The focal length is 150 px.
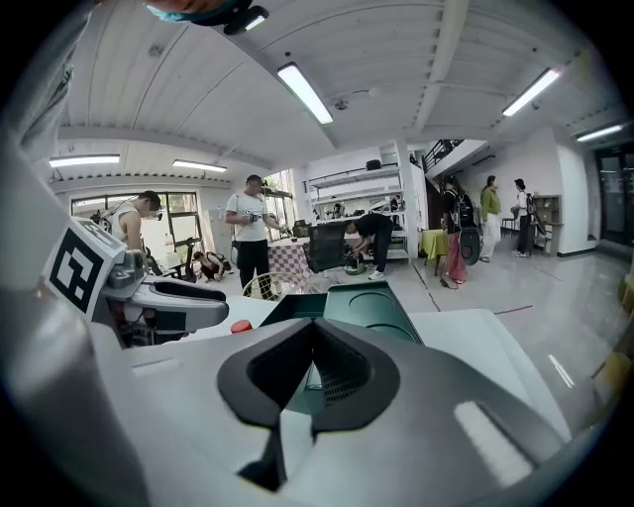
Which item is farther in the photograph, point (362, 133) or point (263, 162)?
point (263, 162)

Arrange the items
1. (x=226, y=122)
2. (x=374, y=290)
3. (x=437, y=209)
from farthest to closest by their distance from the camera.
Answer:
(x=437, y=209) > (x=226, y=122) > (x=374, y=290)

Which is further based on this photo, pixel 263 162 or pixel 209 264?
pixel 263 162

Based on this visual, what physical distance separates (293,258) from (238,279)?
6.471ft

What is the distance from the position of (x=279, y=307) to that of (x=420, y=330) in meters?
0.316

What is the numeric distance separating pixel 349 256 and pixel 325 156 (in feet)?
8.503

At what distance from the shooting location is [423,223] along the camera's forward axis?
4.384 metres

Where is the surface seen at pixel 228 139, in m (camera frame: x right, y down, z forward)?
(-1.680, -2.109, 2.279)

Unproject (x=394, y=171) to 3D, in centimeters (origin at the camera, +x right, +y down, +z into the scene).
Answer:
(161.2, -153.6, 262.5)

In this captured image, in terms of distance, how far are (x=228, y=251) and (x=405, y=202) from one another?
16.162 feet

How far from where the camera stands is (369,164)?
8.675ft

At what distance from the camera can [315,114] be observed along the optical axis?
1.658 m

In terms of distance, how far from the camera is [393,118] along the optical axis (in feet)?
7.134

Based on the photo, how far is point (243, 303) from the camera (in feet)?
1.536

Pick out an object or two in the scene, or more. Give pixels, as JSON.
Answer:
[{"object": "red cap", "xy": [242, 326]}]

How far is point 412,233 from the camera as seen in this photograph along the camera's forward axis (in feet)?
9.256

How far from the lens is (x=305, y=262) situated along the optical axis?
6.172 feet

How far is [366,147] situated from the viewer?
2927mm
